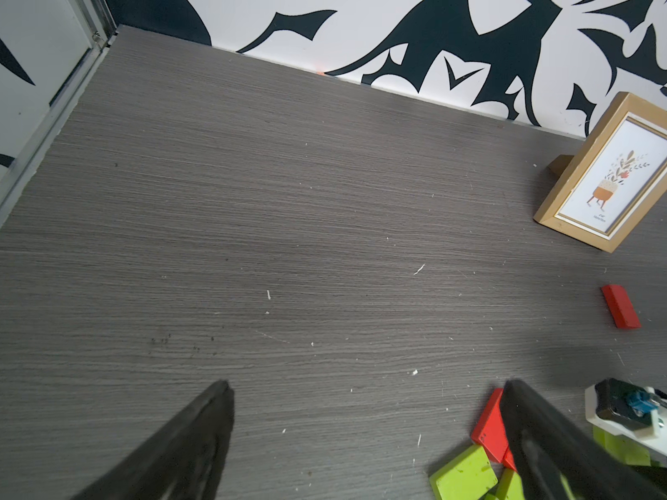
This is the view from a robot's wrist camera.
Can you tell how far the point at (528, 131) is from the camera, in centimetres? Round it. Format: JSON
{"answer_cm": 55}
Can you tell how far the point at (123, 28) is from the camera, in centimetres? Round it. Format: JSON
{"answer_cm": 45}
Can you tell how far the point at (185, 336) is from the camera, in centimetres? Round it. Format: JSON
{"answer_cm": 28}
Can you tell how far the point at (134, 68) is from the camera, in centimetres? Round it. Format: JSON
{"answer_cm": 42}
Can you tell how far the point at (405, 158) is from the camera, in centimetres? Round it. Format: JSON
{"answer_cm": 44}
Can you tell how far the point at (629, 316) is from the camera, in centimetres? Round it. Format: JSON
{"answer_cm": 36}
